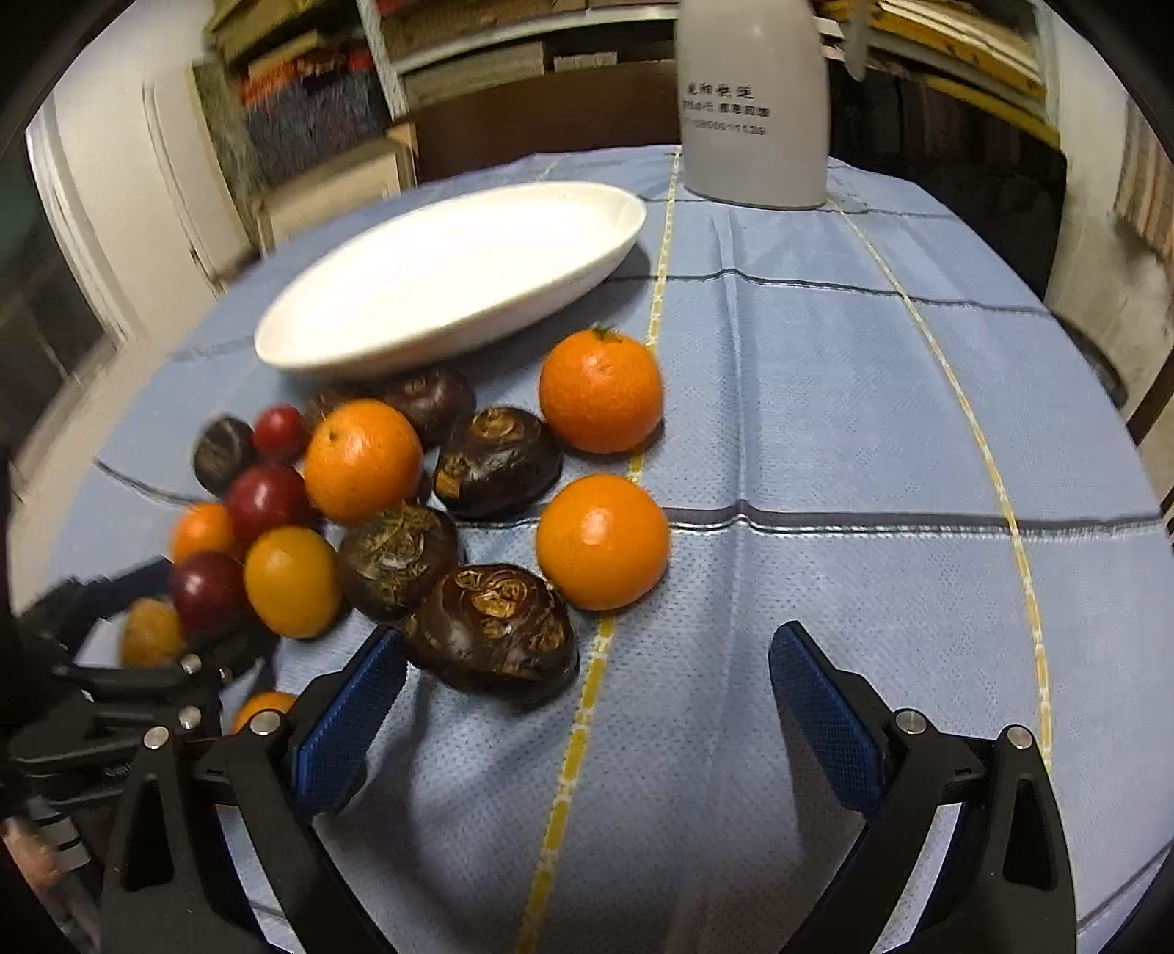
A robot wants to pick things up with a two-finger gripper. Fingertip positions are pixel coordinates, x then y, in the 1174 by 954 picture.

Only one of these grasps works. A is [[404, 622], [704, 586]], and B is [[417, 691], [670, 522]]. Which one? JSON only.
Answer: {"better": "B", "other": "blocked"}

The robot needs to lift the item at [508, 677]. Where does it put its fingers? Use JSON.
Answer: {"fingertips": [[476, 556], [627, 664]]}

